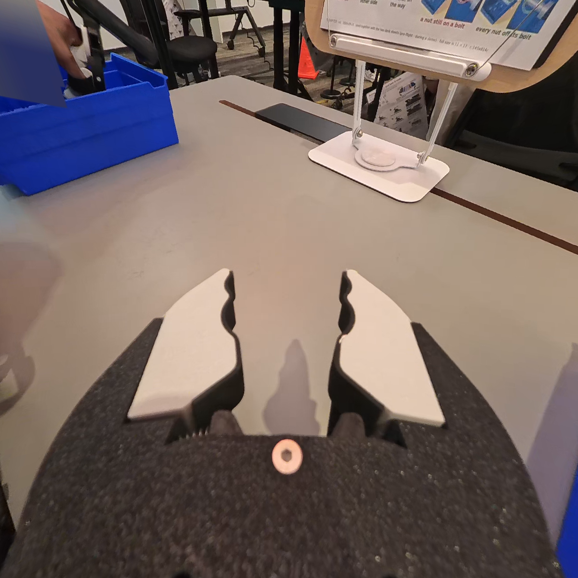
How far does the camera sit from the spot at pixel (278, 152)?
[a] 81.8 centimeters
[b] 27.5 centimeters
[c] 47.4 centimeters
c
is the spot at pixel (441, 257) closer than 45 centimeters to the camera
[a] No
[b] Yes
b
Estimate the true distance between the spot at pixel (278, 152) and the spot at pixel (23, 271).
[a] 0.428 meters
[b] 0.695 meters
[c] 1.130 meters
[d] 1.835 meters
a
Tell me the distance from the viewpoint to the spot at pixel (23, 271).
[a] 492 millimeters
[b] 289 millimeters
b
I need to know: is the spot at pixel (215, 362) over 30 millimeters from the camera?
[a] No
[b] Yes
b
